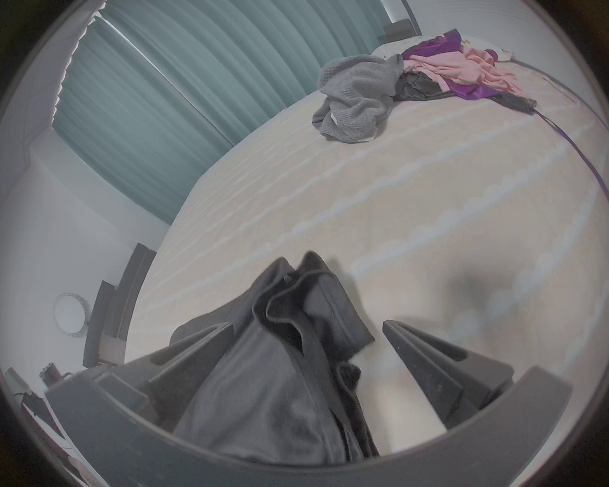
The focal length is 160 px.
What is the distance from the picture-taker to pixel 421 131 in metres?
0.171

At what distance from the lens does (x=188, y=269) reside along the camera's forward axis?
329mm

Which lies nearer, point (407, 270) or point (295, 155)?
point (407, 270)

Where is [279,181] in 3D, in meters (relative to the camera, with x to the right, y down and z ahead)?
(-0.046, -0.115, 0.292)

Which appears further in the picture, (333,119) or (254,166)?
(254,166)

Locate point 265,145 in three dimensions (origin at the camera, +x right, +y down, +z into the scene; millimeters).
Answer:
(-136, -344, 518)

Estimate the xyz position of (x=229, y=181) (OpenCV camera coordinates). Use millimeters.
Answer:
(-253, -211, 507)

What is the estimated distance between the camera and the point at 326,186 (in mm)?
211

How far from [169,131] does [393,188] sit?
193.3 centimetres

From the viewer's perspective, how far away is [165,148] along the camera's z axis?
1203 millimetres

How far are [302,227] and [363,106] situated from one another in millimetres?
200

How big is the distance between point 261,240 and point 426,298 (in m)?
0.201

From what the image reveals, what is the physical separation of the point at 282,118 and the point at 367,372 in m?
0.964

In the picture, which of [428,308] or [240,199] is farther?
[240,199]

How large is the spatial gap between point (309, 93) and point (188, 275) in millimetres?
1487

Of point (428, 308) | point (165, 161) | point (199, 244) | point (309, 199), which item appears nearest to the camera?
point (428, 308)

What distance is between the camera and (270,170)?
0.348 m

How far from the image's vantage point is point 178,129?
109.7 centimetres

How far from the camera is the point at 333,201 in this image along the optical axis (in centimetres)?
19.0

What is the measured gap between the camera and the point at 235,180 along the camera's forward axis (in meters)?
0.460

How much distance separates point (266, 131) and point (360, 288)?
32.27 inches

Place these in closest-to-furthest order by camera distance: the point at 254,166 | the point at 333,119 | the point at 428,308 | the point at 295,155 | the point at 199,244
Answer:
the point at 428,308
the point at 333,119
the point at 295,155
the point at 199,244
the point at 254,166

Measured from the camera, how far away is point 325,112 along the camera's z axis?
0.312 m
